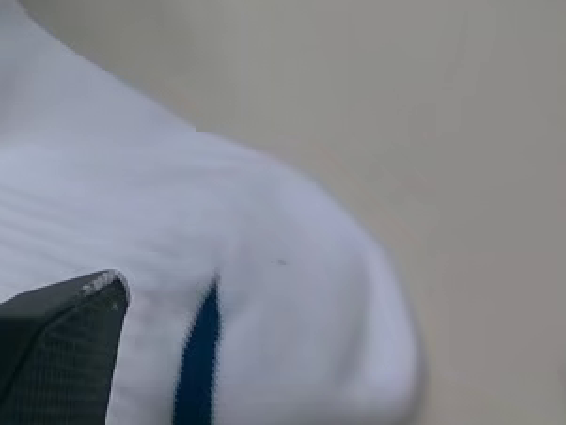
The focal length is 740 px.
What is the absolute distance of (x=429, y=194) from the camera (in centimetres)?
16.1

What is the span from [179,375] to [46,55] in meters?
0.08

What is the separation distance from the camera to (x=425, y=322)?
0.14 m

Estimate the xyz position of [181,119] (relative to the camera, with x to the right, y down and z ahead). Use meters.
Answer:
(-0.023, -0.021, 0.171)

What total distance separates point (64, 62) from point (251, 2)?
54 millimetres

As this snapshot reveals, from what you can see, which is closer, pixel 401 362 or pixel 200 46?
pixel 401 362

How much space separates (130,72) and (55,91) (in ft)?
0.07

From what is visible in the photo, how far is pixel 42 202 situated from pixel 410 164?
0.261ft

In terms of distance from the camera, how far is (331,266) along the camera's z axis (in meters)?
0.15

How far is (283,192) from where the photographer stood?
156mm

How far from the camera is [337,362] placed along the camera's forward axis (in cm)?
13.7

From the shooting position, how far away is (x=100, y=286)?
0.10m

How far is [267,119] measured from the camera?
173 mm

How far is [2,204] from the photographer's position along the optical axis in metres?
0.15

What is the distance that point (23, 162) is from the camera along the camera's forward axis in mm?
156

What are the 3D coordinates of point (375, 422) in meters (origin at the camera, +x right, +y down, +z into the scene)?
(0.017, 0.038, 0.131)

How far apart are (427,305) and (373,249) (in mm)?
16

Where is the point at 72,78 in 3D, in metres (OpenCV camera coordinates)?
(-0.048, -0.031, 0.172)

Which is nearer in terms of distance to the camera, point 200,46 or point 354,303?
point 354,303

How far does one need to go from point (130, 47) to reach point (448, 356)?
109 mm
